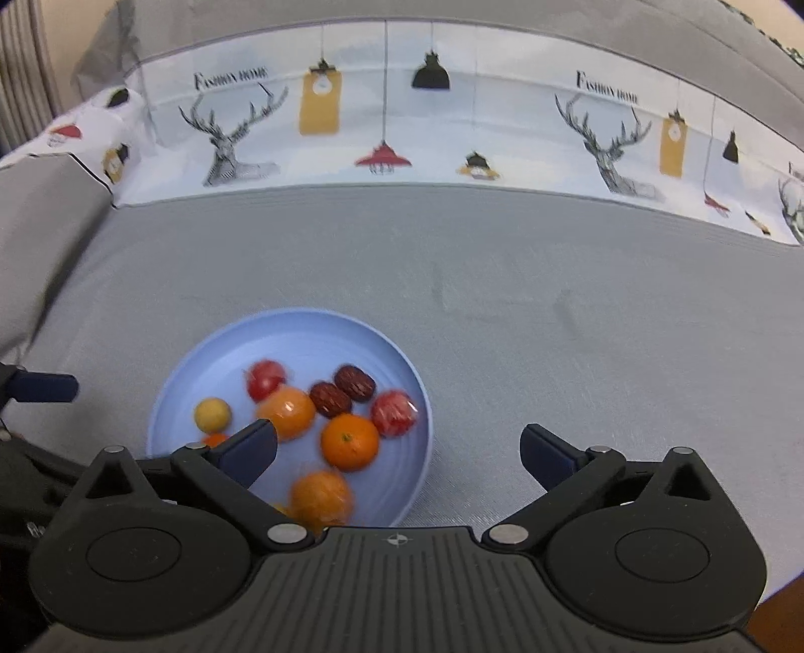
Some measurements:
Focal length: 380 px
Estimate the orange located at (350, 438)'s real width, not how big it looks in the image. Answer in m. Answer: 0.035 metres.
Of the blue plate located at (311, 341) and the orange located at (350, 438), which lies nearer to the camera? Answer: The orange.
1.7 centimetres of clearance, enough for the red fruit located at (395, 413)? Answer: No.
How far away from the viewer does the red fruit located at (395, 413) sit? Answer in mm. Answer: 229 millimetres.
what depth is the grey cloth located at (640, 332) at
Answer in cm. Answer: 30.7 centimetres.
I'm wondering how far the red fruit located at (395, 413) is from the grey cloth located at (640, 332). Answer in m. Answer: 0.251 metres.
